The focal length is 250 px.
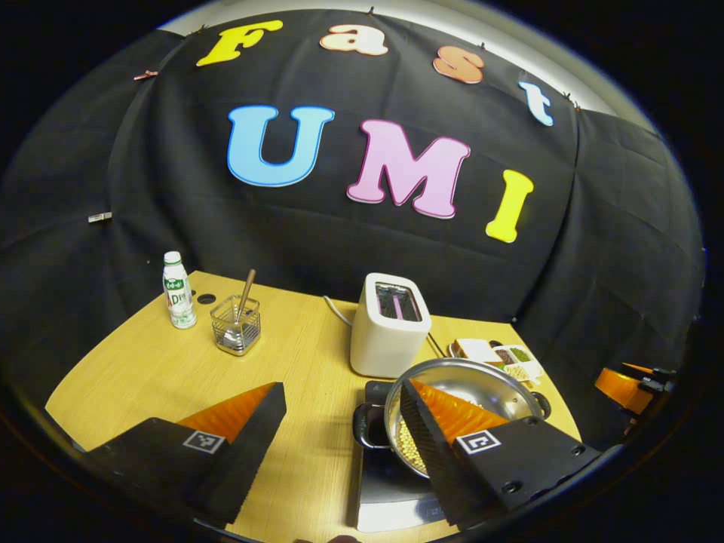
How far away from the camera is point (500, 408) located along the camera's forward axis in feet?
0.989

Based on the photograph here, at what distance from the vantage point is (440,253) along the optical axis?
2.616ft

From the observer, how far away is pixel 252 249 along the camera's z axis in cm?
72.0

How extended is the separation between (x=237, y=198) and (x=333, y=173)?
30.9cm

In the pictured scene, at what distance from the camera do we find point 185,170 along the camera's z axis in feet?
1.859

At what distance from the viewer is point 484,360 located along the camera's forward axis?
0.459 metres

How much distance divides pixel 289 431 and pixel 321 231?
0.612m

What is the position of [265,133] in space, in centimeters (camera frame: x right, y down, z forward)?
(-27.7, -47.3, 57.1)

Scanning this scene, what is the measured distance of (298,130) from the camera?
0.579 m

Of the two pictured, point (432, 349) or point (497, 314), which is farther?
point (497, 314)

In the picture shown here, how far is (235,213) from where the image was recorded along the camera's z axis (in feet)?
2.175

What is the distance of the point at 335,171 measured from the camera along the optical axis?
2.132ft

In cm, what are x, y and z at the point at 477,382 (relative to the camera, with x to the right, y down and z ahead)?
(20.4, 21.5, 34.3)

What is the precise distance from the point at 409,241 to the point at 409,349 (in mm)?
453

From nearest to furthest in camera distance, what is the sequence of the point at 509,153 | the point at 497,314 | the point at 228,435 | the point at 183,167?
the point at 228,435 → the point at 183,167 → the point at 509,153 → the point at 497,314

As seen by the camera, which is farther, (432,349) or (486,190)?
(486,190)

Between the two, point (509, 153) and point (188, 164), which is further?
point (509, 153)

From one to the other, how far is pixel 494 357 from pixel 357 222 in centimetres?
57.1

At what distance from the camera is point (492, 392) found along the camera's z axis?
0.325m

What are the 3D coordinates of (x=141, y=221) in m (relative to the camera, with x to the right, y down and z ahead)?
(-0.803, -0.221, 0.589)

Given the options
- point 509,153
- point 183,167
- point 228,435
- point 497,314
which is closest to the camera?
point 228,435

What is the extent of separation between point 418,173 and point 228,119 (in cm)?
63.7

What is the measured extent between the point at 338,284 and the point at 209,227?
49.4cm
